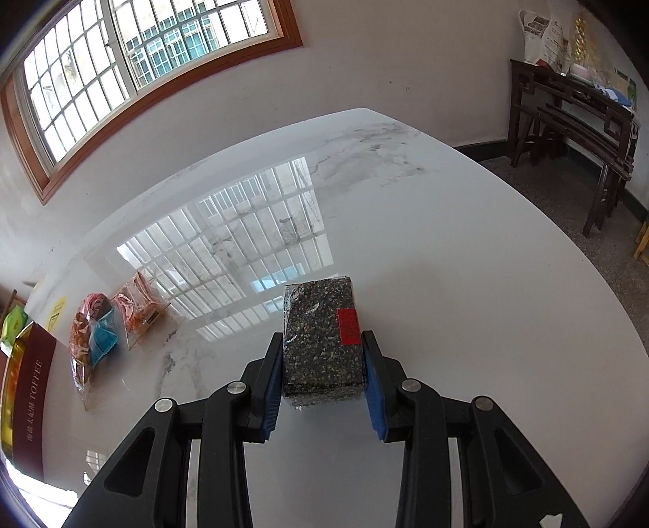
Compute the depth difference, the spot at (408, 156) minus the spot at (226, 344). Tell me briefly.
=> The spot at (408, 156) is farther by 113 mm.
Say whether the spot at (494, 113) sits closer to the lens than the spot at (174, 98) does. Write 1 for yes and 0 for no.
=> 0
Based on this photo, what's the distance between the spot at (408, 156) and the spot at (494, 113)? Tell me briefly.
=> Close to 1638 mm.
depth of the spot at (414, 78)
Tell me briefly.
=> Looks like 900 mm.
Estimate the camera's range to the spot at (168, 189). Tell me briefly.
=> The depth is 392 mm.
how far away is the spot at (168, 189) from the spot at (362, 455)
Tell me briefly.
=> About 501 mm apart.
